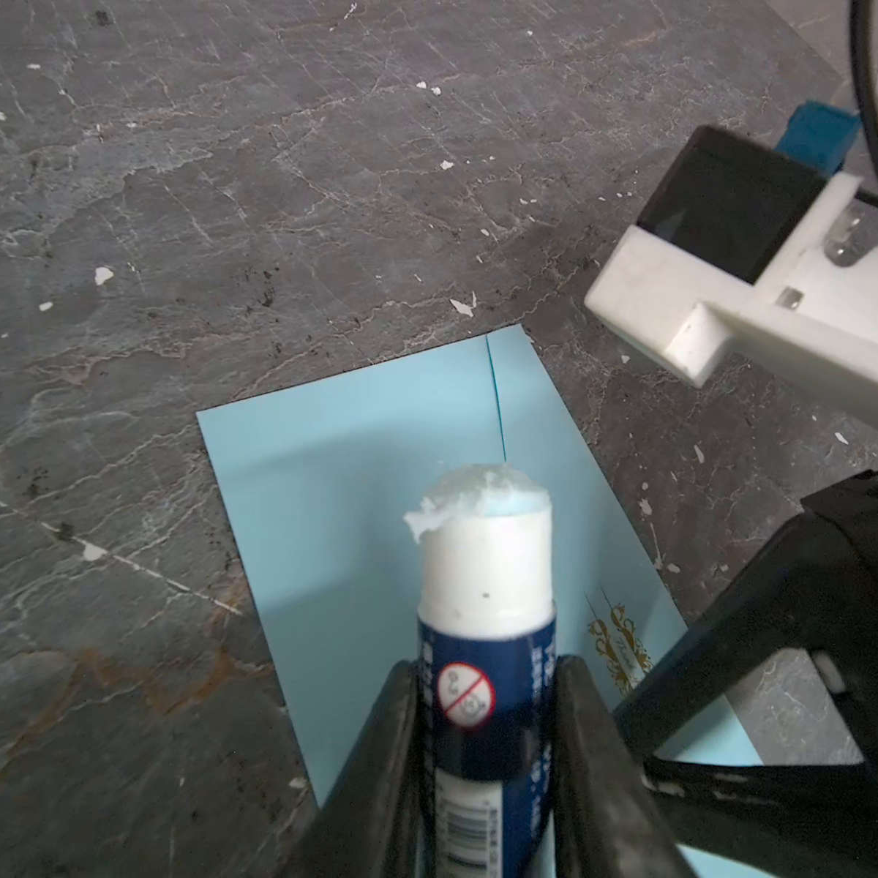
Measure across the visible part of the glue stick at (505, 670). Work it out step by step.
True size: about 2.2 cm
Edges: (421, 674), (553, 669)
Apparent size = sqrt((553 - 421)^2 + (674 - 669)^2) = 132 px
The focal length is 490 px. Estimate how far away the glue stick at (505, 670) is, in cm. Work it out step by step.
Depth = focal length * true size / apparent size = 490 * 2.2 / 132 = 8.2 cm
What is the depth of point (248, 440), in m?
0.136
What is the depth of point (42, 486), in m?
0.117
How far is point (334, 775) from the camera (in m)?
0.109
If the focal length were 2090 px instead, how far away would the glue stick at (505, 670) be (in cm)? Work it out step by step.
Depth = focal length * true size / apparent size = 2090 * 2.2 / 132 = 34.8 cm
